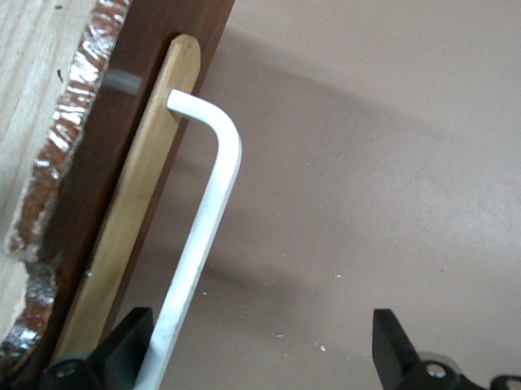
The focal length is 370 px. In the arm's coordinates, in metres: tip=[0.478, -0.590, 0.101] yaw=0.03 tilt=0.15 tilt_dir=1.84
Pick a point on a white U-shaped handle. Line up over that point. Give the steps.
White U-shaped handle: at (191, 106)
Going straight down, the gripper lands at: (279, 281)
Gap right in the image ≈ -0.021 m
Gap up in the image ≈ 0.091 m
Image right, in the arm's axes = (cos(yaw), sin(yaw)) = (cos(0.03), sin(0.03)) = (1.000, 0.030)
Image up, in the arm's axes = (-sin(yaw), cos(yaw)) = (-0.030, 1.000)
Move = gap right × image right + gap up × image up = -0.021 × (1.000, 0.030) + 0.091 × (-0.030, 1.000) = (-0.024, 0.090) m
New position = tip + move = (0.478, -0.590) + (-0.024, 0.090) = (0.454, -0.500) m
Length of the move = √((-0.024)² + 0.090²) = 0.093 m
Lined up before moving (within 0.02 m)? 0.093 ≥ 0.02, so no
